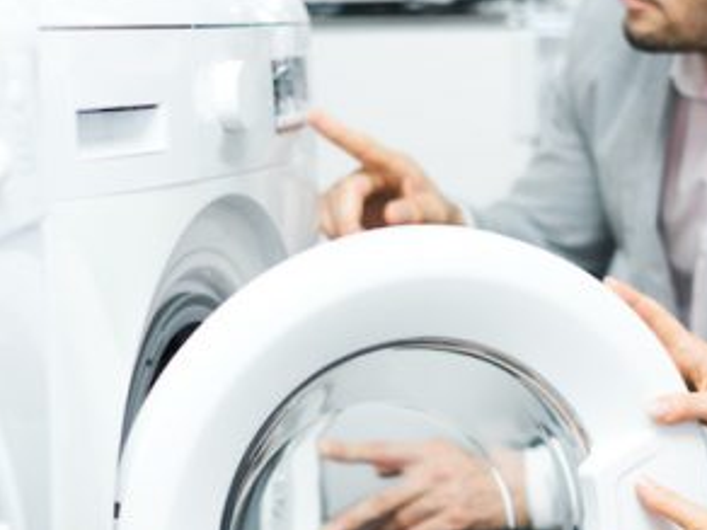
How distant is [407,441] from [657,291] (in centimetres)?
44

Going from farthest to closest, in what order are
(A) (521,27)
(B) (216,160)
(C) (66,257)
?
(A) (521,27) > (B) (216,160) > (C) (66,257)

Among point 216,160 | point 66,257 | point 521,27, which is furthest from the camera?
point 521,27

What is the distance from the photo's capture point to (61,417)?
1285 mm

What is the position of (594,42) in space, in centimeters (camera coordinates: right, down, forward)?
(26, -24, 209)

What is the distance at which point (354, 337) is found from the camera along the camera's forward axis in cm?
143

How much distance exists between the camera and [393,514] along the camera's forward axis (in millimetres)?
1742

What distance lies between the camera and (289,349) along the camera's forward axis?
140 centimetres

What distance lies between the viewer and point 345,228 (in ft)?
6.06

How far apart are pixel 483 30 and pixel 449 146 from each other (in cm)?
20

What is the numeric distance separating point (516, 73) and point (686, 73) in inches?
47.6

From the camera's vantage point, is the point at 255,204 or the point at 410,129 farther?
the point at 410,129

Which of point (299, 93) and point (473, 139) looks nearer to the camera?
point (299, 93)

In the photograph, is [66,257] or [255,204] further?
[255,204]

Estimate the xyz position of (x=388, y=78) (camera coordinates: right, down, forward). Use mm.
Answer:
(58, -307, 3231)

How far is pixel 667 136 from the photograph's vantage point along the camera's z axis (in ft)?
6.59

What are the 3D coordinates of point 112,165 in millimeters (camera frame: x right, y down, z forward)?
(-163, -68, 1355)

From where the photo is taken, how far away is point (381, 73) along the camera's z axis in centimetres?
323

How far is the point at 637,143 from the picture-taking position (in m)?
2.00

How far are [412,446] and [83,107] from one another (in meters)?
0.49

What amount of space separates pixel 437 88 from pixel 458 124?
0.23ft

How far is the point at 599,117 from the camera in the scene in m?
2.06

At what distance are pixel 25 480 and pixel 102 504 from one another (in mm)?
149
